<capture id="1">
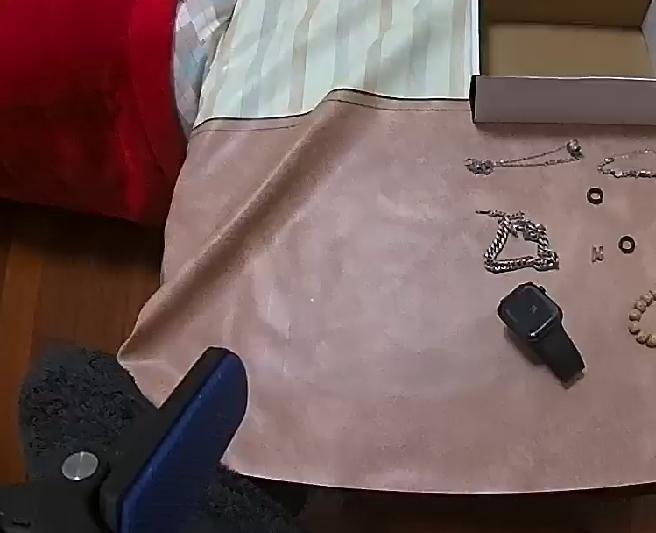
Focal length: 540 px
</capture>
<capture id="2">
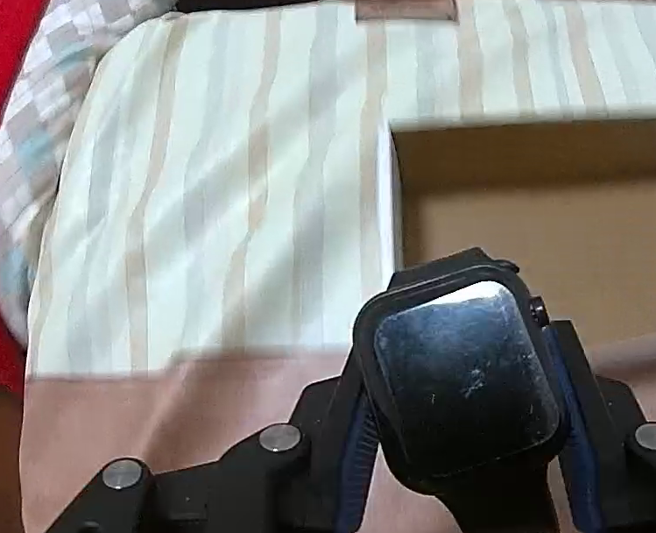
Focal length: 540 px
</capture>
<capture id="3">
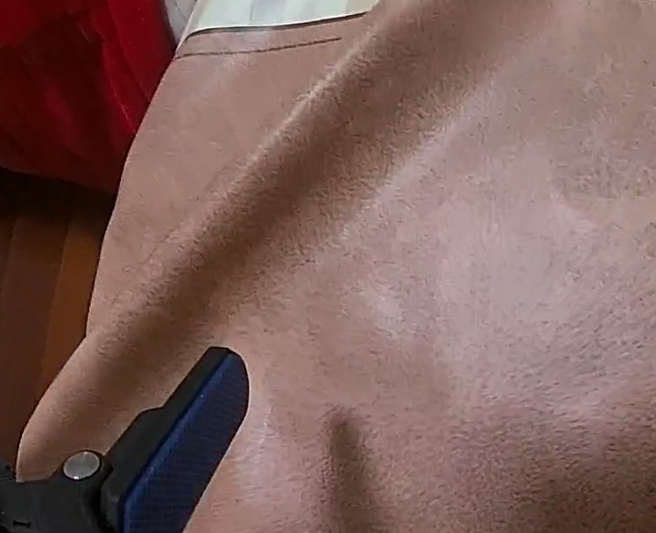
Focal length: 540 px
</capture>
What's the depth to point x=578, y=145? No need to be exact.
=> About 14 centimeters
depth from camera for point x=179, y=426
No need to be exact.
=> About 9 centimeters
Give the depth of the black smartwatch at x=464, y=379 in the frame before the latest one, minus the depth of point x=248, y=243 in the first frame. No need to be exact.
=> -35 centimeters
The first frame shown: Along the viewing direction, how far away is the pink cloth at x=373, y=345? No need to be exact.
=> About 40 centimeters
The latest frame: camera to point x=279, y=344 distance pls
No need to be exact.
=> About 17 centimeters
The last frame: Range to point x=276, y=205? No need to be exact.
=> About 17 centimeters
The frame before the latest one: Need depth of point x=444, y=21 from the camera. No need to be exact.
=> About 35 centimeters
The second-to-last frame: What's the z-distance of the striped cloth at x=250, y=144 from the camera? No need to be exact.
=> About 34 centimeters
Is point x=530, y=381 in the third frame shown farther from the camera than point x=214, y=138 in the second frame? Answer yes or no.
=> No
